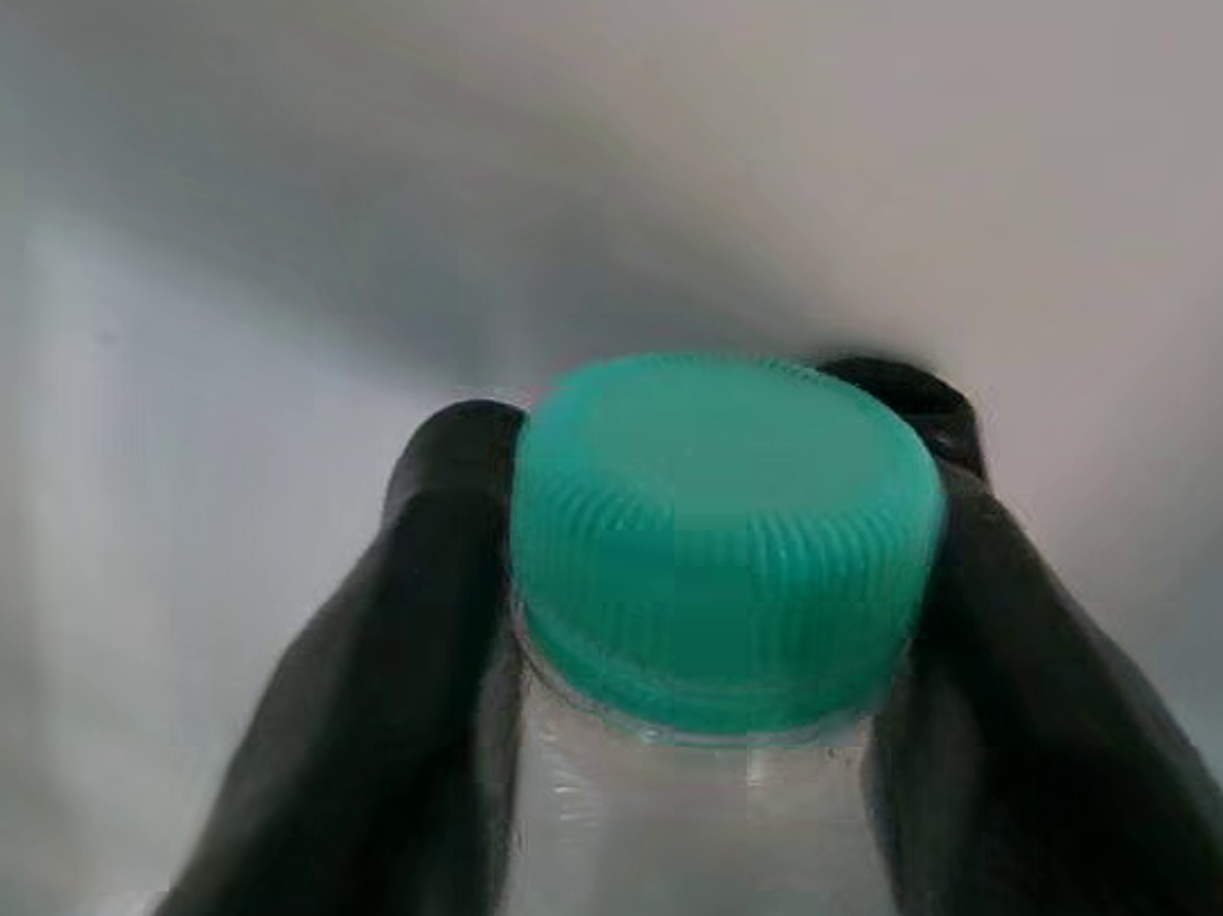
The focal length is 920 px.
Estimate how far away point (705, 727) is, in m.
0.068
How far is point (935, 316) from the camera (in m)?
0.090
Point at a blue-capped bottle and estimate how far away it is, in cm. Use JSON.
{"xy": [729, 517], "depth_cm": 6.1}
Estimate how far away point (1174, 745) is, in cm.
6.1
